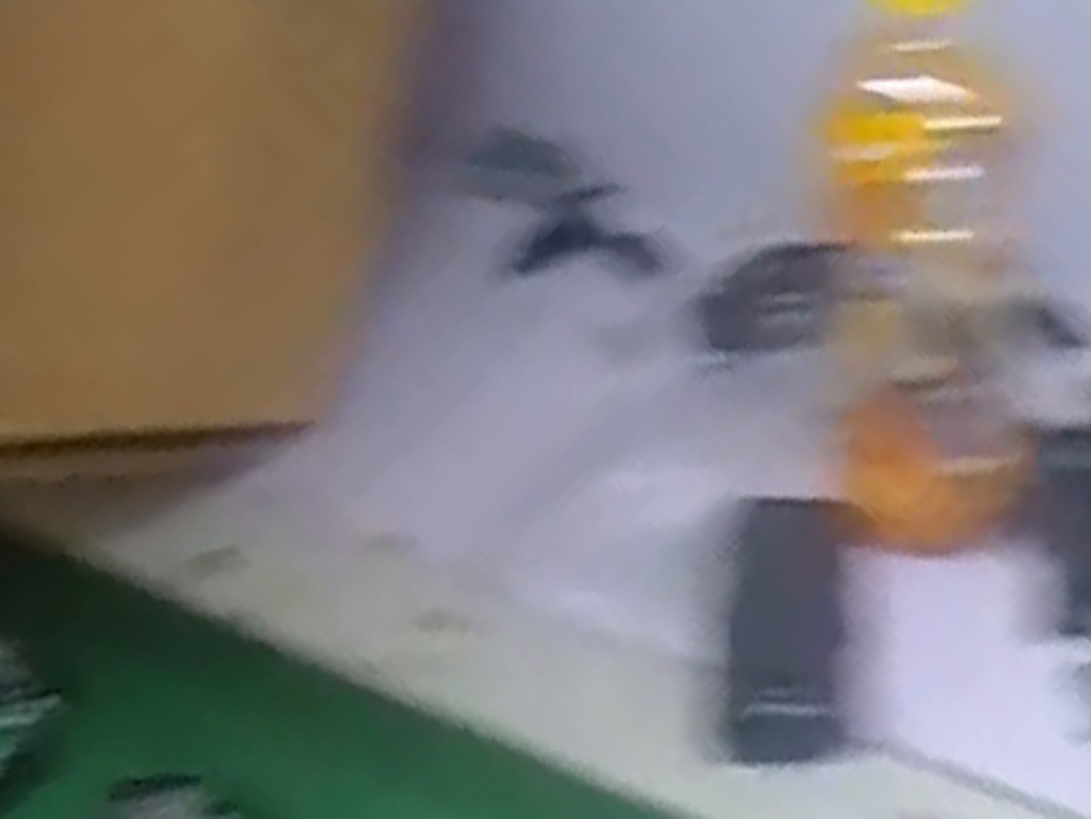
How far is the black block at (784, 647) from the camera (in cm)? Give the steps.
Edge pixels: (784, 497), (784, 764)
Actual size ~ 8.9 cm
Size in pixels = 764 - 497 = 267 px
Focal length ~ 1710 px
Distance from the camera = focal length * actual size / size in pixels = 1710 * 8.9 / 267 = 57.0 cm
